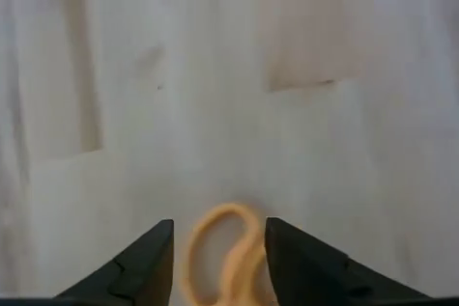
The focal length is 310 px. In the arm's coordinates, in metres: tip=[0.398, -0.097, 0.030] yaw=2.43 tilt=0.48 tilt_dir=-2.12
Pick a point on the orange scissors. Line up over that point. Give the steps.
Orange scissors: pixel (228, 275)
Going straight down, the gripper lands at: (219, 227)
Gap right in the picture ~ 0.003 m
Gap up in the picture ~ -0.022 m
Picture right, in the arm's axes = (cos(yaw), sin(yaw)) = (cos(2.43), sin(2.43)) = (-0.757, 0.653)
Picture up, in the arm's axes = (-sin(yaw), cos(yaw)) = (-0.653, -0.757)
Move = gap right * picture right + gap up * picture up = 0.003 * (-0.757, 0.653) + (-0.022) * (-0.653, -0.757) = (0.012, 0.019) m
Goal = tip + move = (0.398, -0.097) + (0.012, 0.019) = (0.410, -0.078) m
Distance to move = sqrt(0.012**2 + 0.019**2) = 0.022 m
Lined up before the move (within 0.02 m)? 0.022 >= 0.02, so no
